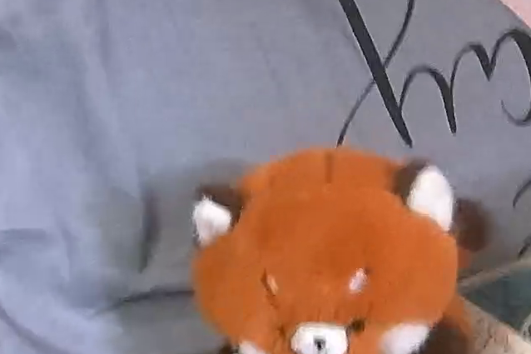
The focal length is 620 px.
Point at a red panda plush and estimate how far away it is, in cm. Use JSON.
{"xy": [327, 261], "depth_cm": 30.5}
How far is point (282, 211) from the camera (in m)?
0.316
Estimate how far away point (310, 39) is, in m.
0.439
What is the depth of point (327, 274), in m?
0.305
